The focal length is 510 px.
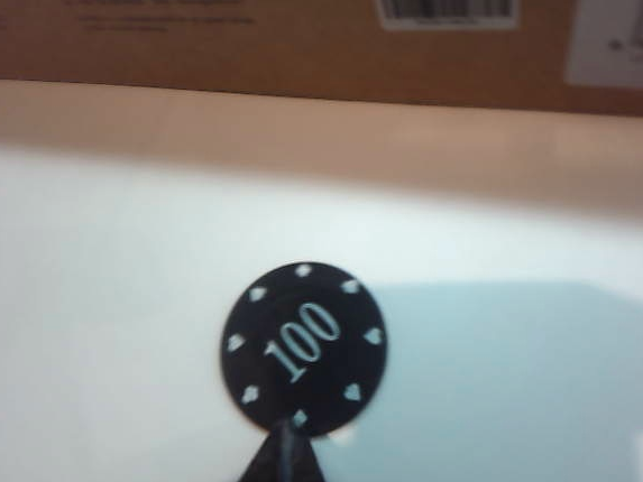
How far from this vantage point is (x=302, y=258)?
0.408ft

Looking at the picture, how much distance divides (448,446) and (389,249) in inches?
1.71

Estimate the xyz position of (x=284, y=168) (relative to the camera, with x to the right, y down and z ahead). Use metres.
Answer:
(-0.010, -0.019, 0.136)

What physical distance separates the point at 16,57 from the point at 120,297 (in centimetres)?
9.3

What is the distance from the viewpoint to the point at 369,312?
0.375 ft

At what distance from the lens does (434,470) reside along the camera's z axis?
0.099 m

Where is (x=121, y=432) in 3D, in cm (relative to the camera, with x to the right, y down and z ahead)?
(-4.6, 4.4, 12.1)

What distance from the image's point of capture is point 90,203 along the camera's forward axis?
0.150 m

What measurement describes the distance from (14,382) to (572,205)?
0.143 m

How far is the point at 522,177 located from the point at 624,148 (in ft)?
0.074

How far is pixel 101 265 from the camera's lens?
141mm

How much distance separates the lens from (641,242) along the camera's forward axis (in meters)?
0.104

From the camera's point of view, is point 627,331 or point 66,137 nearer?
point 627,331

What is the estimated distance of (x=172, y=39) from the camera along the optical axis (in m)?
0.136

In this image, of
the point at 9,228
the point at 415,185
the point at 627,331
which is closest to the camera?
the point at 627,331

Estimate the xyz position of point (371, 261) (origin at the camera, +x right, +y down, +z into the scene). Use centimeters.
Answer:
(1.2, 0.5, 11.9)

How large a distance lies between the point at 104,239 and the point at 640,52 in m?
0.136

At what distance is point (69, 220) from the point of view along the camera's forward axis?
5.91 inches

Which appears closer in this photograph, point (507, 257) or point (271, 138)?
point (507, 257)

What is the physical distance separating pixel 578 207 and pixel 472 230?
0.90 inches

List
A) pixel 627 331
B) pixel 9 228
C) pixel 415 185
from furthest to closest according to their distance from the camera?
pixel 9 228 → pixel 415 185 → pixel 627 331

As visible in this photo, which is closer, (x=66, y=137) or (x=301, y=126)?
(x=301, y=126)

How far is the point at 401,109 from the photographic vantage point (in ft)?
0.436
